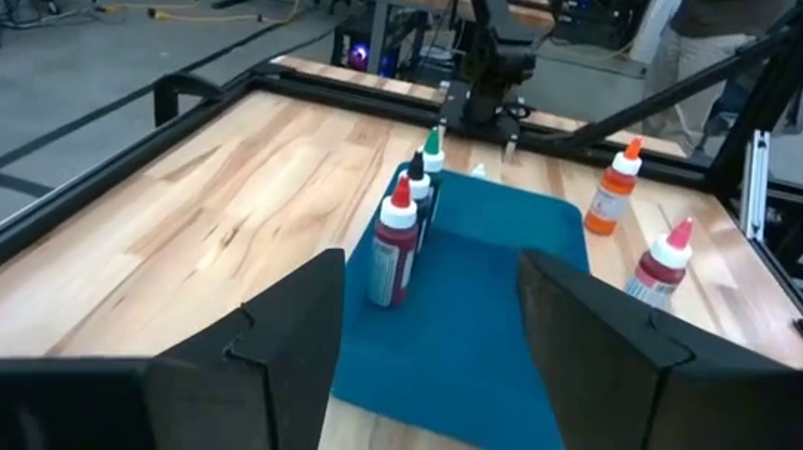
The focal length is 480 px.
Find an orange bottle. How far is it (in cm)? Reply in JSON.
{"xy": [620, 176], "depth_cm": 53.2}
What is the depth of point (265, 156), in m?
0.605
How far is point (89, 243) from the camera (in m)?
0.426
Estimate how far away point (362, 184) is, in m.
0.584
